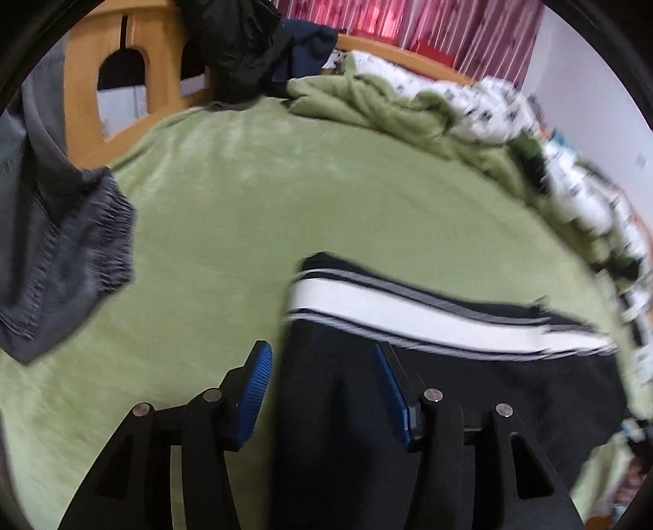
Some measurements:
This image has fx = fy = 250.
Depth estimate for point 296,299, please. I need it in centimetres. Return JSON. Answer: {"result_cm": 18.3}
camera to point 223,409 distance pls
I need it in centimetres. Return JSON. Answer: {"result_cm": 7.1}
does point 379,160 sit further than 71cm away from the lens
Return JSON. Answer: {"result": false}
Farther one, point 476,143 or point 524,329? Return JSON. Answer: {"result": "point 476,143"}
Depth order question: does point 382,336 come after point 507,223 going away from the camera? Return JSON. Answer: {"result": false}
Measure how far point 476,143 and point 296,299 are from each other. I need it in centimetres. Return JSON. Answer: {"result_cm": 63.2}
